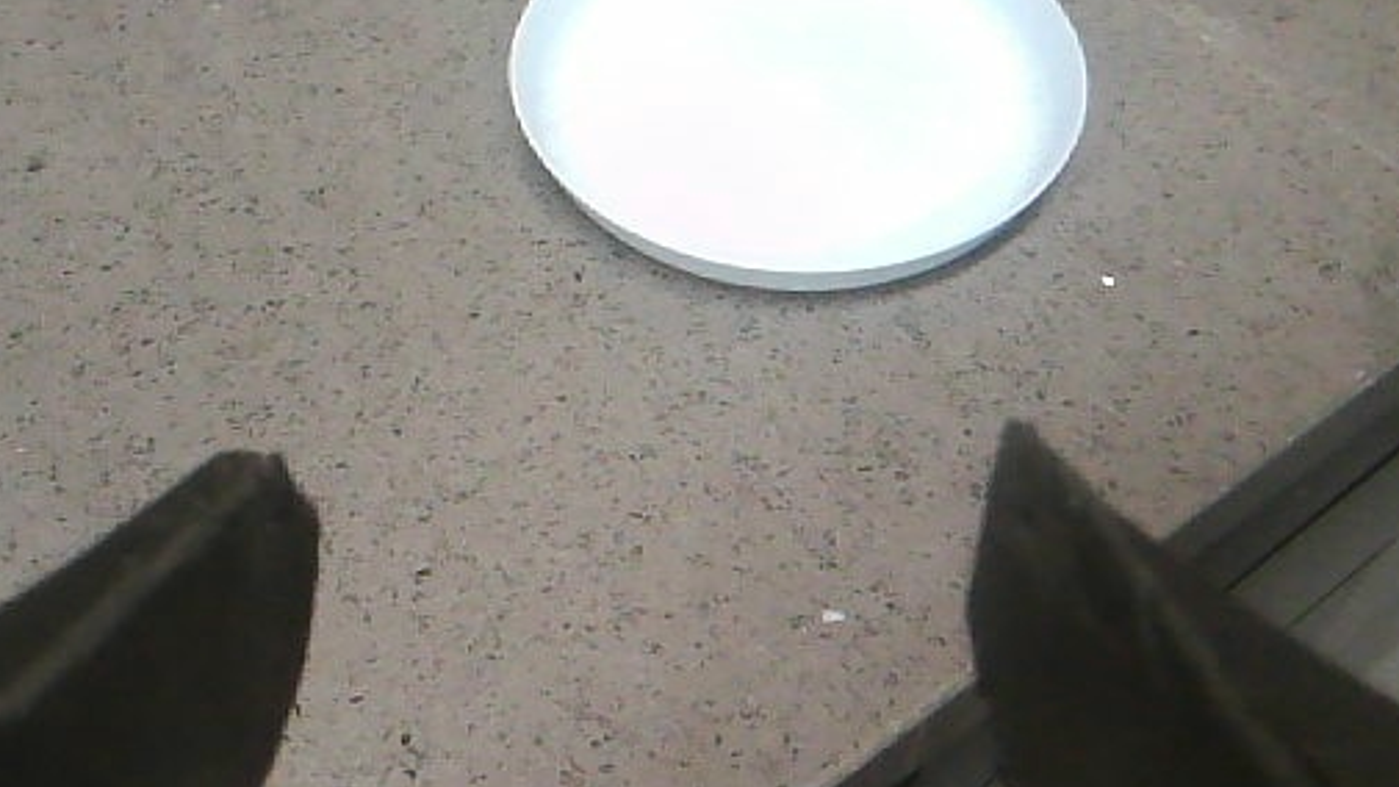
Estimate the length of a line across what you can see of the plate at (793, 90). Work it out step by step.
Real size ≈ 17.9 cm
Edges: (513, 90), (1087, 90)
Apparent size = 1087 - 513 = 574 px
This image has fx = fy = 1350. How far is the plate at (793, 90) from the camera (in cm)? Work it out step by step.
Distance = focal length · real size / apparent size = 1350 · 17.9 / 574 = 42.1 cm
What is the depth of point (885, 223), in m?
0.401
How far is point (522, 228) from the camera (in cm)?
41.1
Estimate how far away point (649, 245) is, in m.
0.385
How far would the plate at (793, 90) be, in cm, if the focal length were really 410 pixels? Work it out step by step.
Distance = focal length · real size / apparent size = 410 · 17.9 / 574 = 12.8 cm
